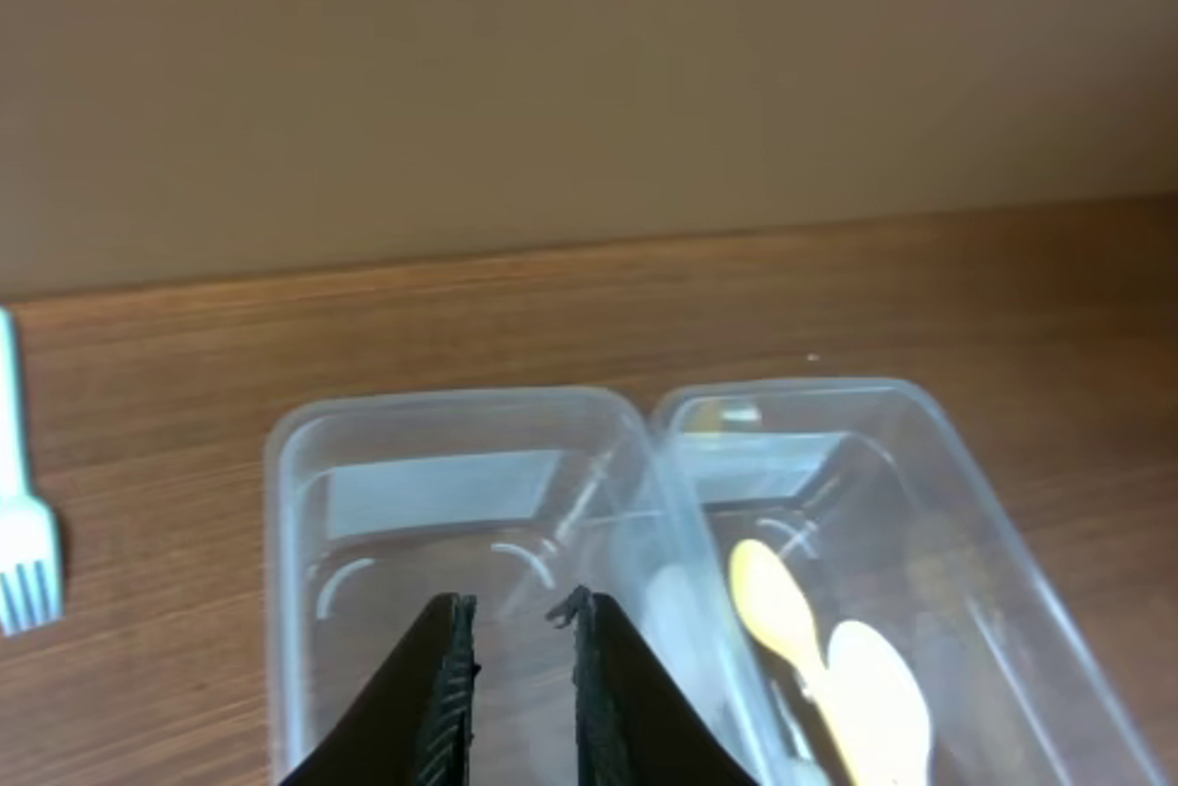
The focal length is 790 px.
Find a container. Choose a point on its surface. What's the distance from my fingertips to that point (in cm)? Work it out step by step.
Where the fingertips would meet: at (523, 631), depth ~ 9.5 cm
Container: at (494, 494), depth ~ 32.7 cm
Forward = object depth - fingertip depth = 32.7 - 9.5 = 23.2 cm
Right of the fingertips ~ -1.4 cm
Down from the fingertips ~ 2.5 cm
Straight-line distance = sqrt(forward**2 + right**2 + down**2) = sqrt(23.2**2 + (-1.4)**2 + 2.5**2) = 23.4 cm
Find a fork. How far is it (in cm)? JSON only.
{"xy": [15, 552], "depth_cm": 30.2}
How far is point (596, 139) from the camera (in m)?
0.419
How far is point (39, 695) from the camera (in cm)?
27.9
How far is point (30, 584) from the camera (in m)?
0.299
